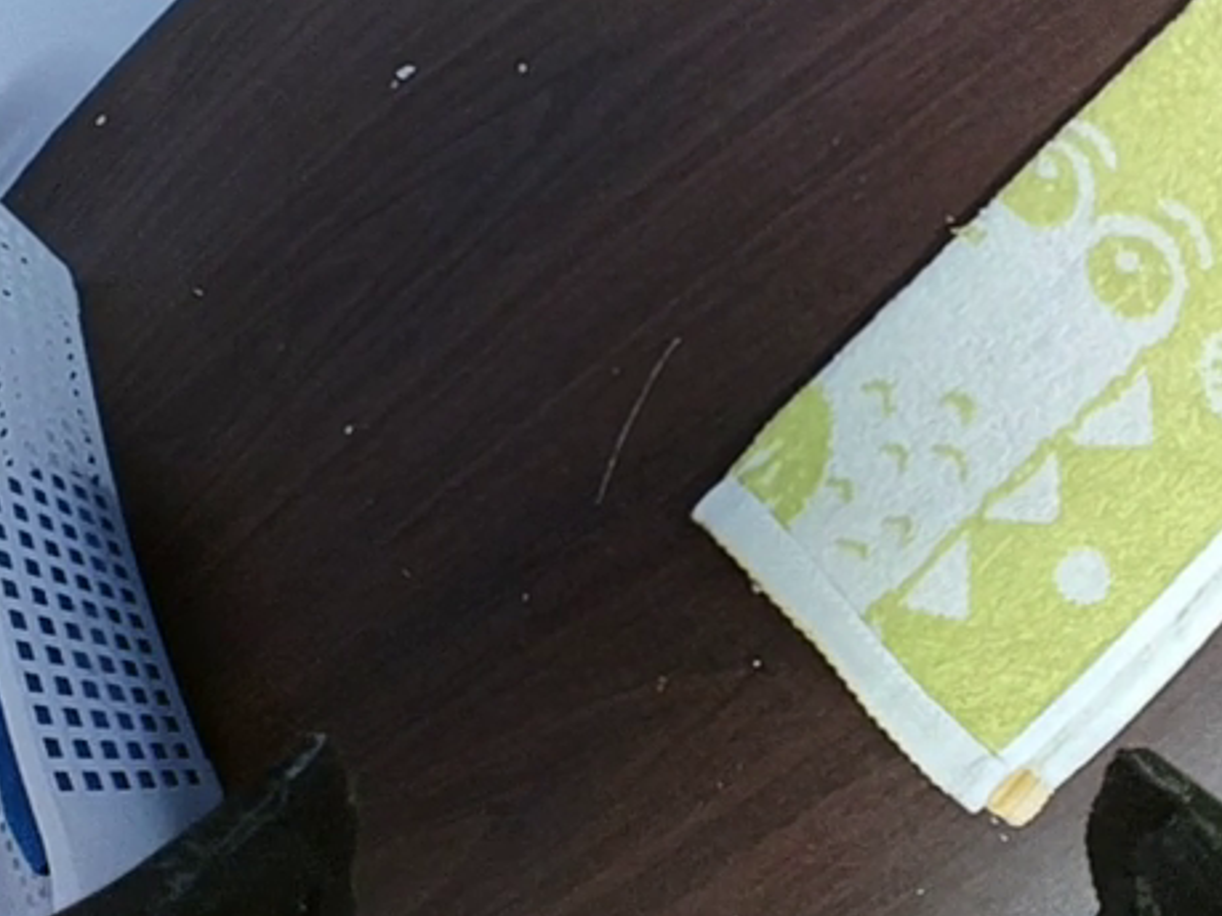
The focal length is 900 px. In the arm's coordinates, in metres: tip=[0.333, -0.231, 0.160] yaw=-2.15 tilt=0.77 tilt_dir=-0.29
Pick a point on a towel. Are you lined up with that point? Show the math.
Towel: pixel (1076, 440)
Spot straight below the gripper: (867, 704)
Offset right in the image ≈ 0.060 m
Offset up in the image ≈ 0.068 m
Image right, in the arm's axes = (cos(yaw), sin(yaw)) = (cos(-2.15), sin(-2.15)) = (-0.547, -0.837)
Image up, in the arm's axes = (-sin(yaw), cos(yaw)) = (0.837, -0.547)
Move = offset right × image right + offset up × image up = 0.060 × (-0.547, -0.837) + 0.068 × (0.837, -0.547) = (0.024, -0.087) m
Goal = tip + move = (0.333, -0.231) + (0.024, -0.087) = (0.357, -0.318) m
Length of the move = √(0.024² + (-0.087)²) = 0.090 m
Lined up (within 0.02 m)? 0.090 ≥ 0.02, so no
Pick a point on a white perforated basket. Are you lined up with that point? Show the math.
White perforated basket: pixel (17, 749)
Spot straight below the gripper: (867, 704)
Offset right in the image ≈ -0.209 m
Offset up in the image ≈ -0.029 m
Image right, in the arm's axes = (cos(yaw), sin(yaw)) = (cos(-2.15), sin(-2.15)) = (-0.547, -0.837)
Image up, in the arm's axes = (-sin(yaw), cos(yaw)) = (0.837, -0.547)
Move = offset right × image right + offset up × image up = -0.209 × (-0.547, -0.837) + (-0.029) × (0.837, -0.547) = (0.090, 0.191) m
Goal = tip + move = (0.333, -0.231) + (0.090, 0.191) = (0.423, -0.040) m
Length of the move = √(0.090² + 0.191²) = 0.211 m
Lined up (within 0.02 m)? 0.211 ≥ 0.02, so no
